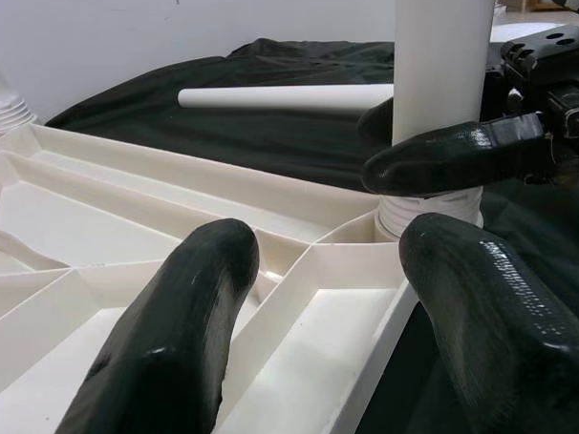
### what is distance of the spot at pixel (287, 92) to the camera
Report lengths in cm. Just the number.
42

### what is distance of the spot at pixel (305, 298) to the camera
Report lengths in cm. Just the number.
19

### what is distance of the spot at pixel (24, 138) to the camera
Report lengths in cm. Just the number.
41

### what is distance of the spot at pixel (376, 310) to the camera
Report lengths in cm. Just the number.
18

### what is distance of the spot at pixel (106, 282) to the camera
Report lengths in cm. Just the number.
21

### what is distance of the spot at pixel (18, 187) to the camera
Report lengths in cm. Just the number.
36

